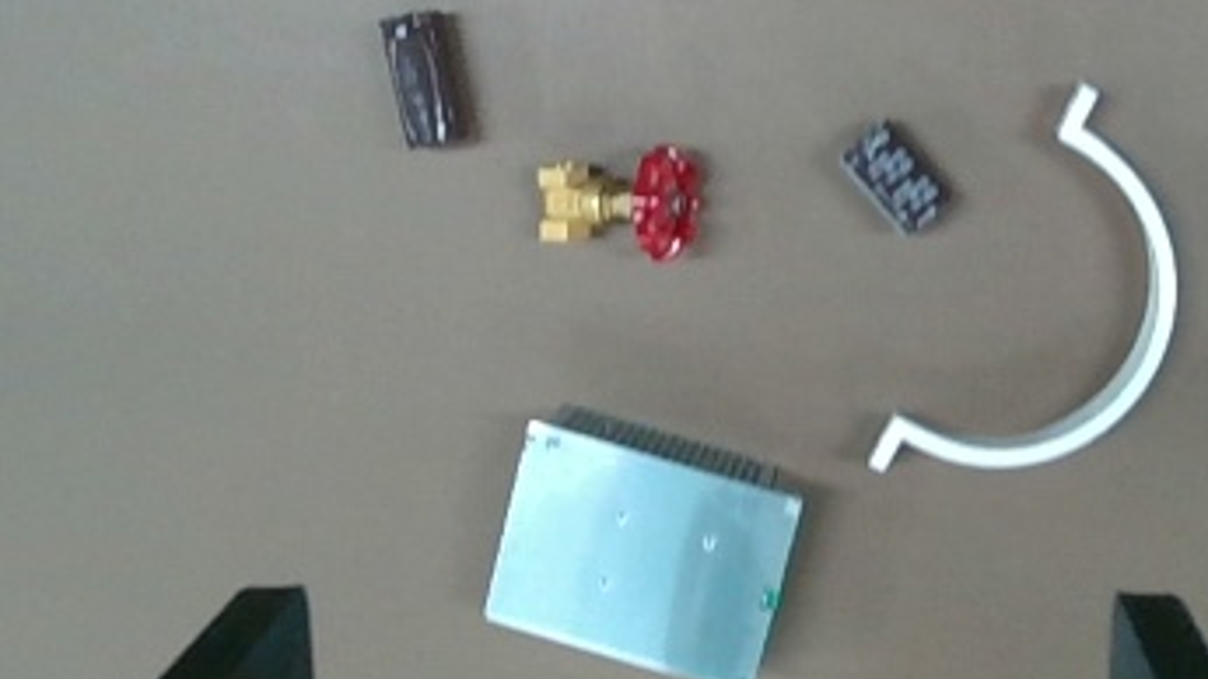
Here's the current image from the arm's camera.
Is the silver box near 649,540 less than 200 millimetres wide? Reply YES or NO.
YES
Compared to the silver box near 649,540, which way vertically is the red valve in the image, down or up?
up
